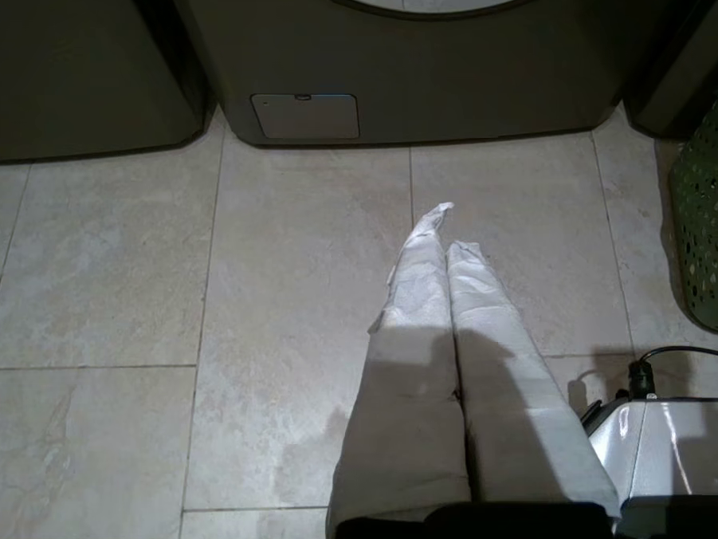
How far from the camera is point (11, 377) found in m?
0.853

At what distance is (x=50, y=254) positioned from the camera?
3.013 feet

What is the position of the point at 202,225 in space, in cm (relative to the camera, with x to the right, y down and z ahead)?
(-27.2, -7.7, 92.5)

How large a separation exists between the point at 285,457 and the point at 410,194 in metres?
0.482

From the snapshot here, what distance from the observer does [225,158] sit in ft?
3.192

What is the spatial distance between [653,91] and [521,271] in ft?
1.262

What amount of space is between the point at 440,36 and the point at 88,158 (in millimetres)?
672

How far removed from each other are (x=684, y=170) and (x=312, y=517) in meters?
0.804

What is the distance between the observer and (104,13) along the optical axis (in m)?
0.692

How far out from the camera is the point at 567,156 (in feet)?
3.062

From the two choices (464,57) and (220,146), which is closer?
(464,57)

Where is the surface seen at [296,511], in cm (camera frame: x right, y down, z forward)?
(-9.1, 35.0, 75.2)

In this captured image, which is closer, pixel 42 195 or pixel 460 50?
pixel 460 50

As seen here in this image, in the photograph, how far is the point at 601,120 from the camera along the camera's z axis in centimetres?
91.8

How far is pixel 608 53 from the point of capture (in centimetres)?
75.2

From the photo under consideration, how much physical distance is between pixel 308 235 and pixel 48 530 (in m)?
0.582

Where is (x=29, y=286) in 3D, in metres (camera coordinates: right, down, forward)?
(-0.549, 0.029, 0.902)

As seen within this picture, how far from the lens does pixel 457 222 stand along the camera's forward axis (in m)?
0.895

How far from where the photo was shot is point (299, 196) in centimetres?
93.7

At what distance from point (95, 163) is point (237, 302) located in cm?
38.5
